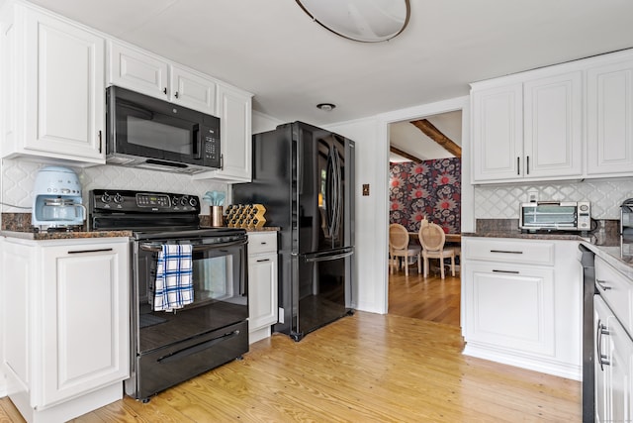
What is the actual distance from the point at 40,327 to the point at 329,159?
8.01ft

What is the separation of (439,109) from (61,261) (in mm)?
3206

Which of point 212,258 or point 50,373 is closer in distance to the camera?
point 50,373

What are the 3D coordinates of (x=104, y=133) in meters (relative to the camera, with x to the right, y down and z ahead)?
(-1.30, -0.48, 2.16)

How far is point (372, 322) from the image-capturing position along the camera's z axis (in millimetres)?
3451

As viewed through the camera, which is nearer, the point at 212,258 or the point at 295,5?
the point at 295,5

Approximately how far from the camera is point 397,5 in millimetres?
1745

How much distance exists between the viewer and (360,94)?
3.21 meters

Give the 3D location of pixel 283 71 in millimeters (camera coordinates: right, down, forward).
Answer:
(-256, -1078, 2727)

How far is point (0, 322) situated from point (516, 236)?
3258 mm

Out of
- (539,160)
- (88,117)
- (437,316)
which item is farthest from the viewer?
(437,316)

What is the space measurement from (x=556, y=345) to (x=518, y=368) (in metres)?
0.29

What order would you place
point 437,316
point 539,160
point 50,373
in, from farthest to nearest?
point 437,316
point 539,160
point 50,373

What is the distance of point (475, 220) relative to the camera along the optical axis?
3133 millimetres

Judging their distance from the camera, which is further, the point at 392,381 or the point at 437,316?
the point at 437,316

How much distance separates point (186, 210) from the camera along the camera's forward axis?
9.36ft

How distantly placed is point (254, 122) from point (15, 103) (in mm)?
2166

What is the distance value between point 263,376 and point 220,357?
0.34m

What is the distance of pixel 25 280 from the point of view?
5.71ft

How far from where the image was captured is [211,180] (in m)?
3.17

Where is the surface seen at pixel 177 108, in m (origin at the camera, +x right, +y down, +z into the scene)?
(-0.99, -0.74, 2.52)

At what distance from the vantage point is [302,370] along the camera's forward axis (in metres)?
2.38

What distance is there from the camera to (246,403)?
6.40 feet
